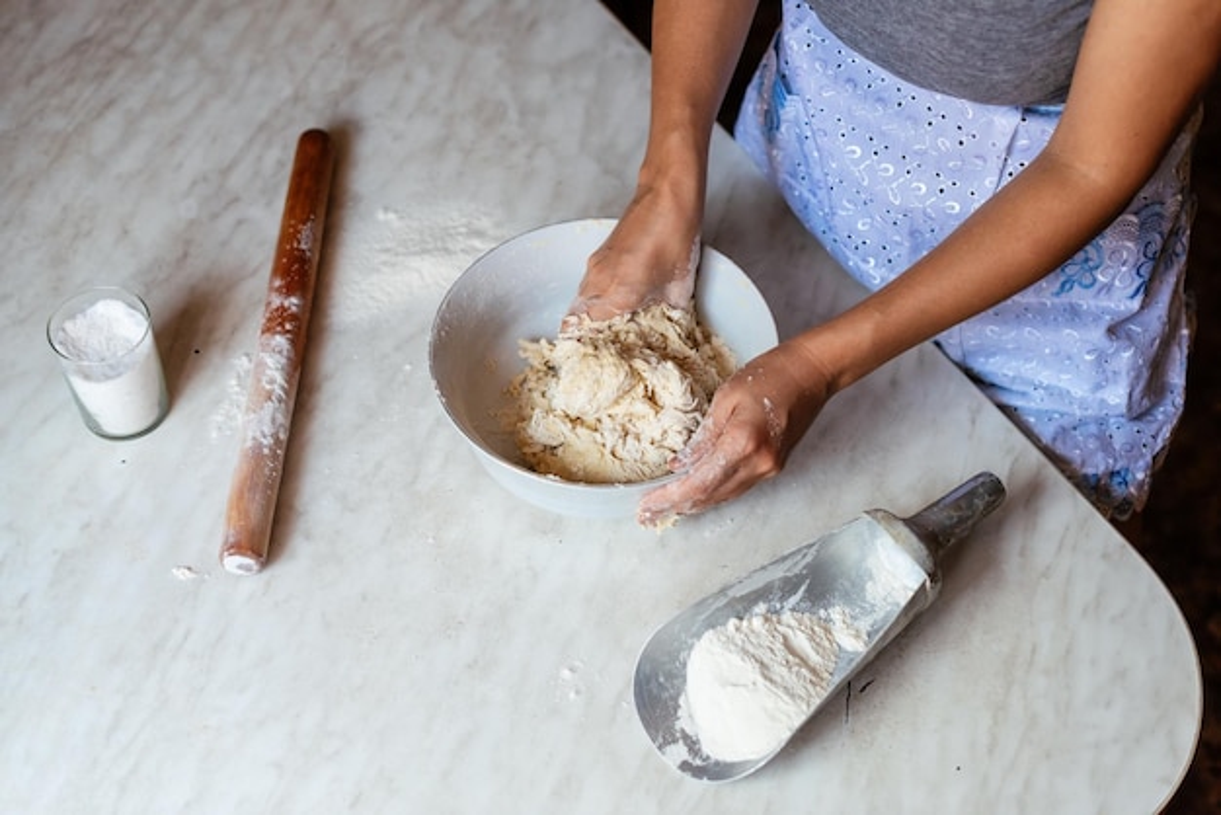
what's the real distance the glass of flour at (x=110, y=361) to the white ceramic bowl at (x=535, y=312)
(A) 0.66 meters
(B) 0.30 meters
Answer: B
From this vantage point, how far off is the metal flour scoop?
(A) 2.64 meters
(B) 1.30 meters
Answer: B
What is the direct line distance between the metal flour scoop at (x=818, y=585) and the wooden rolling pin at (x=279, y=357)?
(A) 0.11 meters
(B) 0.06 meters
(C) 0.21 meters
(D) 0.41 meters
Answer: D
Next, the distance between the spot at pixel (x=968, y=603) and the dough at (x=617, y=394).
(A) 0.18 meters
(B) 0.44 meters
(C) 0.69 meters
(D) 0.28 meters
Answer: D
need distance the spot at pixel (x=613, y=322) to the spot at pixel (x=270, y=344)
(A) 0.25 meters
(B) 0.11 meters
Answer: A
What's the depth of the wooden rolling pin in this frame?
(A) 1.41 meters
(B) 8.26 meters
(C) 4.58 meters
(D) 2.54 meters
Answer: A
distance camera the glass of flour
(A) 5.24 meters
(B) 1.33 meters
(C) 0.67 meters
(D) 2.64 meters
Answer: B
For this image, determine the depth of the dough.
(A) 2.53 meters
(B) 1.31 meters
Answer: B
